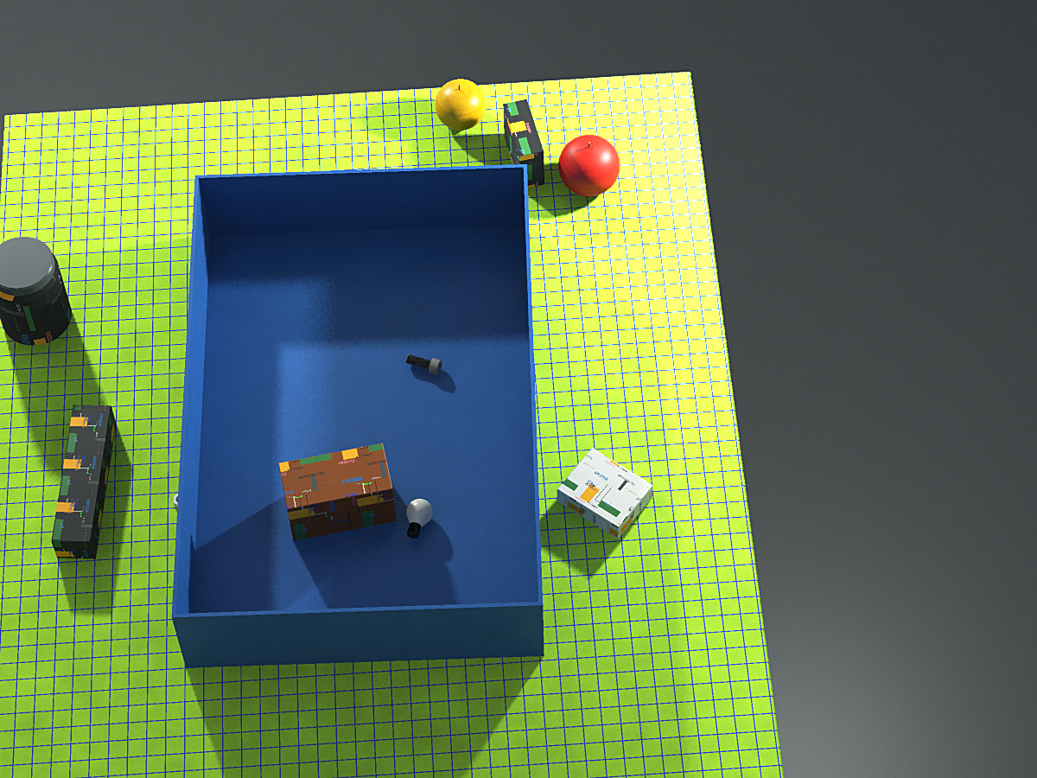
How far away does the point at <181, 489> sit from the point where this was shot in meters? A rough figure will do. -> 2.8 m
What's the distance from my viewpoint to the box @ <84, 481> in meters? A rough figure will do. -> 2.9 m
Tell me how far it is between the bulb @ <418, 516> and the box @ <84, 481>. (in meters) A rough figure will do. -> 0.4 m
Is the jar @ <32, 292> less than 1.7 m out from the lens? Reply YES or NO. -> NO
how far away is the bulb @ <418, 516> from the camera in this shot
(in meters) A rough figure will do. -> 2.9 m
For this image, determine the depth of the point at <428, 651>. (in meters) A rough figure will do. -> 2.8 m
